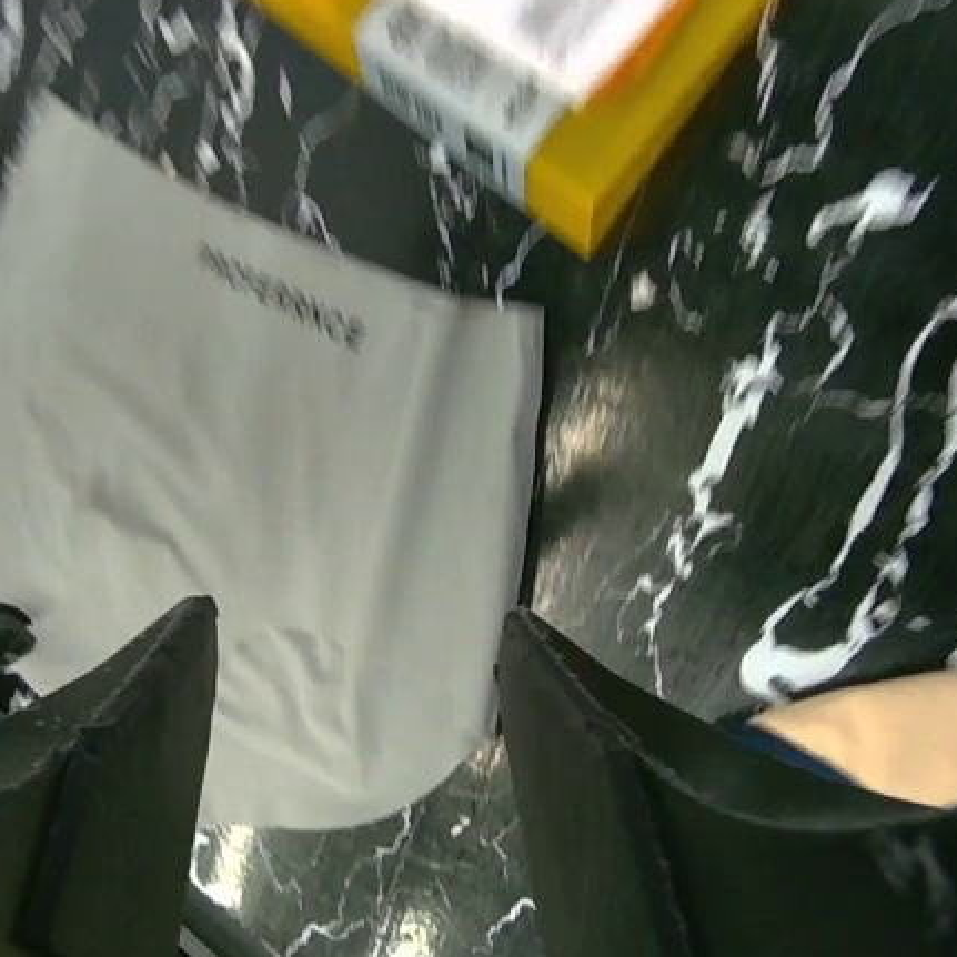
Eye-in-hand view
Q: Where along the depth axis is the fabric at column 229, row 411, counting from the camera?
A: That's 0.312 meters.
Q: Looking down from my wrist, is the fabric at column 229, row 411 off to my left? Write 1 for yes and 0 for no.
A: 1
